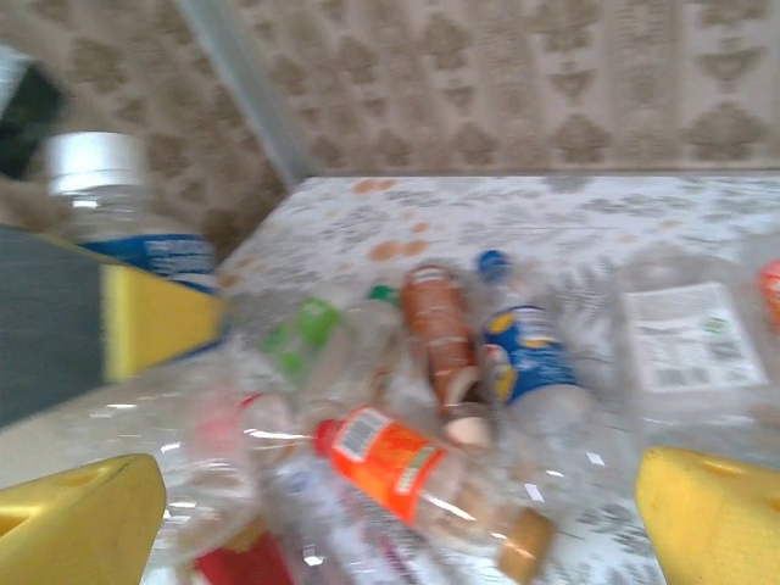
[request] Is the white label at column 691, row 344 left or right of the robot hand?
[reply] Right, that's it.
[request] How far back from the lens is the blue-capped bottle at column 549, row 407?
[reply] 29.6 cm from the camera.
[request] left or right to line up w/ the Pocari bottle at column 99, row 171?
[reply] Left, that's it.
[request] Are my fingertips within 47 cm of the orange-label bottle at column 383, row 456? (Y/N)
[reply] Y
[request] Looking at the gripper, is the blue-capped bottle at column 549, row 407 off to its left or its right?
[reply] Right, that's it.
